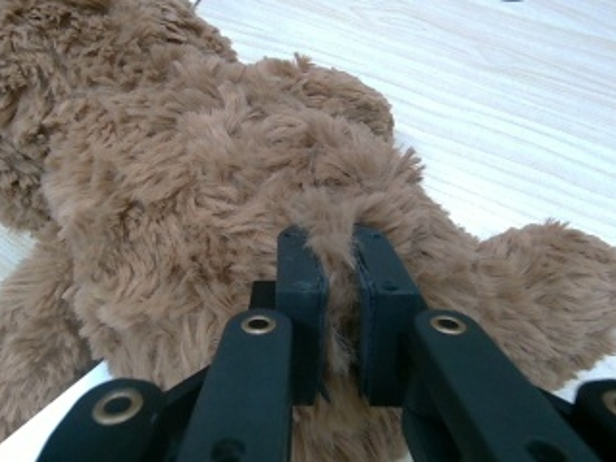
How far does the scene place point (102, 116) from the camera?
15.8 centimetres

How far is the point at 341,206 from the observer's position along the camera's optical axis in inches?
4.76

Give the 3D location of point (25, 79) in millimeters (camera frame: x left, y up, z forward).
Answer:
(113, 61, 162)

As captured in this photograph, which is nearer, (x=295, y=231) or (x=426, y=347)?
(x=426, y=347)

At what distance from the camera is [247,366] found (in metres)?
0.062

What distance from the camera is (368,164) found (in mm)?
136

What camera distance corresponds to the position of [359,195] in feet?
0.424

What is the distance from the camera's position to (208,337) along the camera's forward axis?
114mm

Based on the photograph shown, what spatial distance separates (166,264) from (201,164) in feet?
0.111

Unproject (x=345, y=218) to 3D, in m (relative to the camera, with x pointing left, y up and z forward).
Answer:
(-0.010, 0.004, 0.117)

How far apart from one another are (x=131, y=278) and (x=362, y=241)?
7.3 cm

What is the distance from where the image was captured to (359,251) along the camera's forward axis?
98 millimetres

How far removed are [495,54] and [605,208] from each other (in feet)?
0.430

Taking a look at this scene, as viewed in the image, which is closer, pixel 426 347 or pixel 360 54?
pixel 426 347

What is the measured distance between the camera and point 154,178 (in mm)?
134

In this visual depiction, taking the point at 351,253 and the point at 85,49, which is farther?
the point at 85,49

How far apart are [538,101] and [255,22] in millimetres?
212

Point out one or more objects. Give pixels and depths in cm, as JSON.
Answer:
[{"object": "bear", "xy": [174, 193], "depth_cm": 13.0}]
